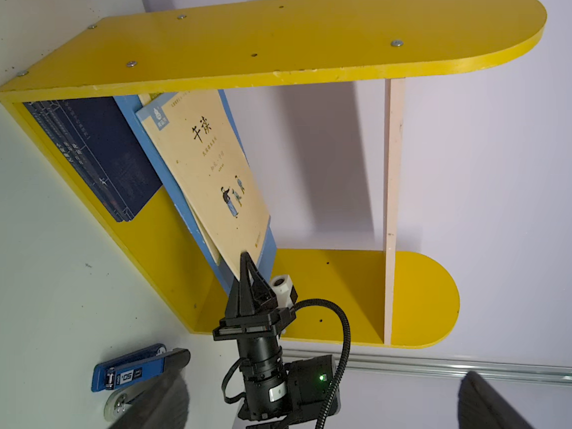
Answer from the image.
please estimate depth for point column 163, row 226 64.3 cm.
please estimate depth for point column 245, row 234 56.5 cm.
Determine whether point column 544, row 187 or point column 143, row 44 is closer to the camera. Point column 143, row 44.
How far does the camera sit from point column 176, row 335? 70.9 cm.
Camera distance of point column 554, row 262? 70.1 cm.
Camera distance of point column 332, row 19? 34.2 cm.
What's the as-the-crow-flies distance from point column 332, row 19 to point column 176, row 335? 61.4 cm.
